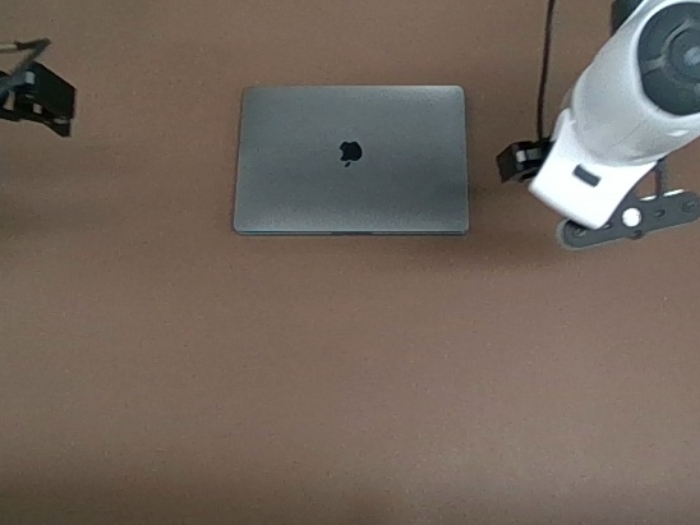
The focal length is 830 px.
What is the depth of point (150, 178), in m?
1.12
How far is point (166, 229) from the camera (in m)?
1.09
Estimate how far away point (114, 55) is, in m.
1.18
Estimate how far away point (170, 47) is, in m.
1.18
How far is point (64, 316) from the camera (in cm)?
105.8
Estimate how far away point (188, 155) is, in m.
1.13
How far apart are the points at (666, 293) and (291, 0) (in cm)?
65.6
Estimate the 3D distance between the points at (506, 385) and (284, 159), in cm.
40.8
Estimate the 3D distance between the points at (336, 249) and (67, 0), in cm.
54.3
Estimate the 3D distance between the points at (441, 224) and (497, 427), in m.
0.26
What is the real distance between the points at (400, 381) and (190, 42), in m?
0.56
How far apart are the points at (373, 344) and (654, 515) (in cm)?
38.9
